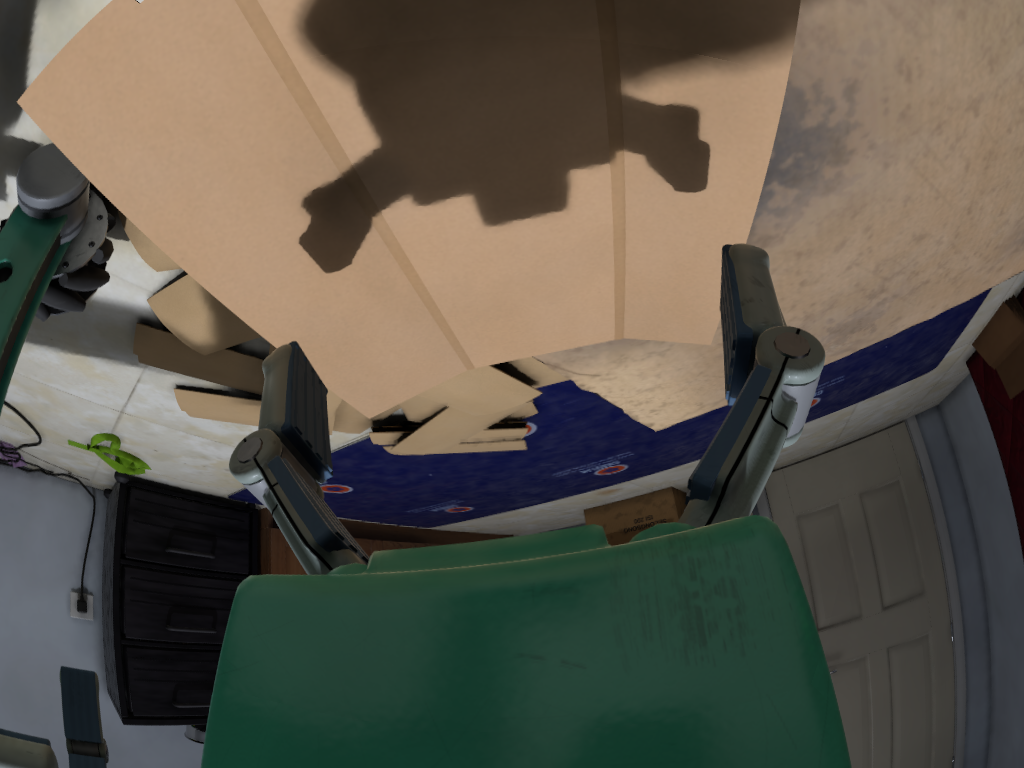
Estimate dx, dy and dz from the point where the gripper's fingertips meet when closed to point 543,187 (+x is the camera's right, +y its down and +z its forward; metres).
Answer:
(0.014, -0.055, 0.029)

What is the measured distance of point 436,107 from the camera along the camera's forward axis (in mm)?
119

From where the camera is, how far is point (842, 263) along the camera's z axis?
0.209 m

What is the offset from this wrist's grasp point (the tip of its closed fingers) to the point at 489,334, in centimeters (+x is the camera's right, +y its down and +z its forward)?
(-1.0, -0.9, 11.7)

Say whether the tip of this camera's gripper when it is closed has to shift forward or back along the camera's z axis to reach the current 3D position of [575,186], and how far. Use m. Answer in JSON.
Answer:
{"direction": "forward", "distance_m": 0.030}

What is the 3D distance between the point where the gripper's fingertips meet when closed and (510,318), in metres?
0.107

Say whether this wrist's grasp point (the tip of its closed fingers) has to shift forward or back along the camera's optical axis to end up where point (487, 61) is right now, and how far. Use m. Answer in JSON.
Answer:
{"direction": "back", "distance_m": 0.019}

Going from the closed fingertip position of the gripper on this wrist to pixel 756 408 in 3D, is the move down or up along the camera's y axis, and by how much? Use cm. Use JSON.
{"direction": "down", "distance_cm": 2.3}

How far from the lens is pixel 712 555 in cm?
3.9

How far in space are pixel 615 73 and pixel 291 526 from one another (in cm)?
14.9

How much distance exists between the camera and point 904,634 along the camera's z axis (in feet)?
3.890

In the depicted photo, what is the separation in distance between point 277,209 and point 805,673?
17.7 centimetres

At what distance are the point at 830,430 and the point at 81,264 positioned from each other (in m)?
1.852

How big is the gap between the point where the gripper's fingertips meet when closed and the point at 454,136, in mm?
66

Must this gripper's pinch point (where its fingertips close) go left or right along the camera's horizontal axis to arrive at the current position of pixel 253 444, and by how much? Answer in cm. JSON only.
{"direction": "left", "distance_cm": 5.9}

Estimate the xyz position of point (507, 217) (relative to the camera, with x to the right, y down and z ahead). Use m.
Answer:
(-0.002, -0.066, 0.167)

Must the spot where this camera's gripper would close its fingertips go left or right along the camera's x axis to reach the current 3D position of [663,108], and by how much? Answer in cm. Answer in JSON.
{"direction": "right", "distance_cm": 5.2}

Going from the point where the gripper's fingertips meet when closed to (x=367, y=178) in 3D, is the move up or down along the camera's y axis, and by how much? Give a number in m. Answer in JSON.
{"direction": "up", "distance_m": 0.054}

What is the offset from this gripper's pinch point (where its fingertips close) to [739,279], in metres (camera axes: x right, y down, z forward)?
(0.057, -0.007, -0.030)

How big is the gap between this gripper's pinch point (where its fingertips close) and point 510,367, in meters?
0.359
